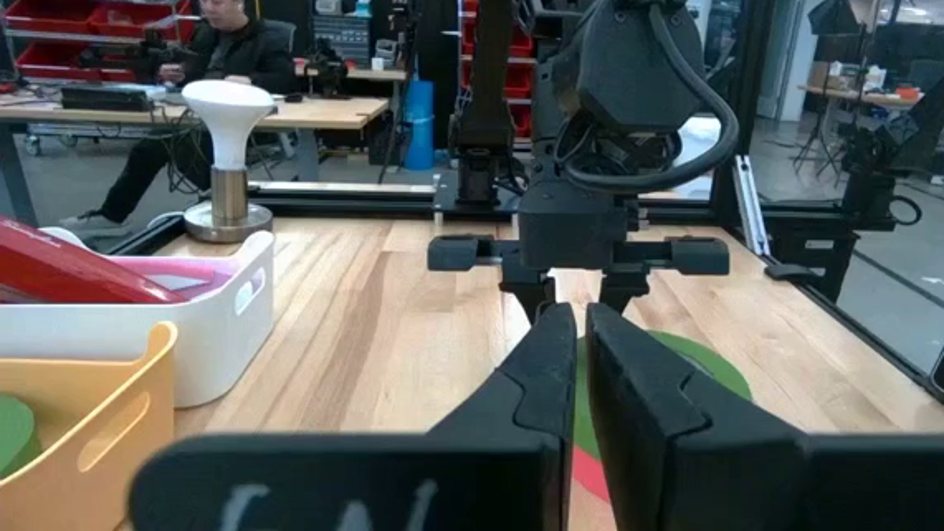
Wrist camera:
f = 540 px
Operator: how much do we shift the wrist sideways to center the fingers on the white bin seen at (57,331)
Answer in cm. Positive means left.
Robot: +30
Operator: What is the forward (approach-axis) distance from the jaw tips to the white bin seen at (57,331)? Answer in cm.
Robot: 18
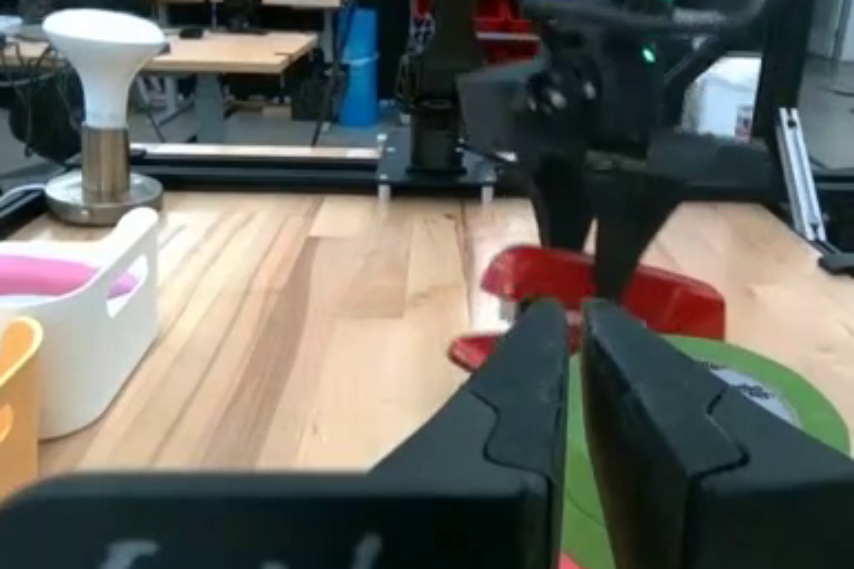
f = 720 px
Operator: how much do we shift the wrist sideways to center the fingers on the green tape roll seen at (777,389)
Answer in cm. Positive means left.
Robot: -10
Operator: What is the forward (approach-axis) distance from the jaw tips to the green tape roll seen at (777,389)? Answer in cm.
Robot: 17
